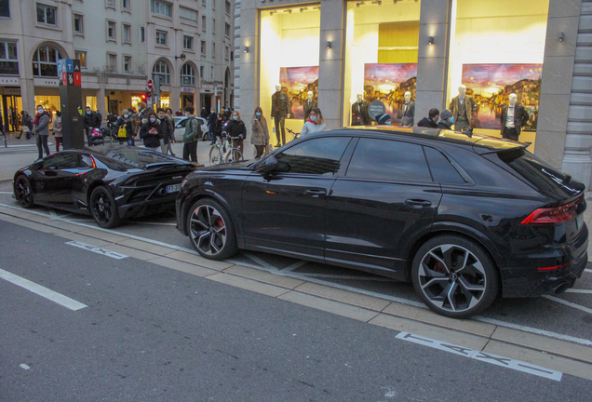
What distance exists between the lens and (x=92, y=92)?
4831cm

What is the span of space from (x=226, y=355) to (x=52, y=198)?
6568 mm

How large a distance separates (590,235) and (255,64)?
12127 mm

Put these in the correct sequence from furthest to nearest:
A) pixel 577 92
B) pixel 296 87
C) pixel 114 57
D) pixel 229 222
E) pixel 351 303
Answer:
pixel 114 57 > pixel 296 87 > pixel 577 92 > pixel 229 222 > pixel 351 303

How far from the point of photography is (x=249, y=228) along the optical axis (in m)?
5.93

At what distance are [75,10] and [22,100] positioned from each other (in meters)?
10.9

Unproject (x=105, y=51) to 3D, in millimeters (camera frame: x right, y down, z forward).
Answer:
(-18269, -14338, 48062)

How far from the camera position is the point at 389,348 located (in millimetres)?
4051

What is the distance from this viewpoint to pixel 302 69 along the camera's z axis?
54.2 ft

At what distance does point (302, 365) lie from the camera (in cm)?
376

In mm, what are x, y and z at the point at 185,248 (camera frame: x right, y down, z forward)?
(-1546, 672, 7020)

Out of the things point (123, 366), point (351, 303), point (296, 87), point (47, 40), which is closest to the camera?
point (123, 366)

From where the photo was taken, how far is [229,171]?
620 cm

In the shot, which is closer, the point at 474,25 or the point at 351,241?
the point at 351,241

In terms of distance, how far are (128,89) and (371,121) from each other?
134 ft

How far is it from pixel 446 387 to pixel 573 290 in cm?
281

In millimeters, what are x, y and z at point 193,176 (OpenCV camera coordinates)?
(-1335, -320, 6500)

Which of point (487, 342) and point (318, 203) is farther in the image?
point (318, 203)

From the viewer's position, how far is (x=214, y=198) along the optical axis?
20.5 ft

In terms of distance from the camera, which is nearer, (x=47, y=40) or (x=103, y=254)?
(x=103, y=254)

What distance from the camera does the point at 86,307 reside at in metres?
4.85

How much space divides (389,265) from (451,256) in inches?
24.7

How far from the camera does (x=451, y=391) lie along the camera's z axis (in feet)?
11.2
